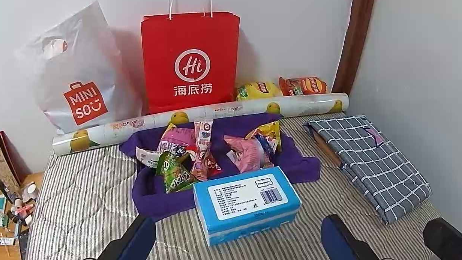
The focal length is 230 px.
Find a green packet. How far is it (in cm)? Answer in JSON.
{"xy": [176, 177], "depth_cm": 39.7}
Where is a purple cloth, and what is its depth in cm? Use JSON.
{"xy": [151, 200], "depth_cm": 35.7}
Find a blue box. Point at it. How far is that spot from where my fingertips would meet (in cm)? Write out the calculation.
Where the fingertips would meet: at (237, 213), depth ≈ 13.1 cm
Blue box: at (239, 205), depth ≈ 33.9 cm
Forward = object depth − fingertip depth = 33.9 − 13.1 = 20.8 cm
Right of the fingertips ≈ 0.2 cm
Down from the fingertips ≈ 4.3 cm
Total distance = √(forward² + right² + down²) = √(20.8² + 0.2² + 4.3²) = 21.2 cm
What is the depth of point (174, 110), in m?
0.53
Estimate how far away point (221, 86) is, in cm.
57.2
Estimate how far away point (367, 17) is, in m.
0.61
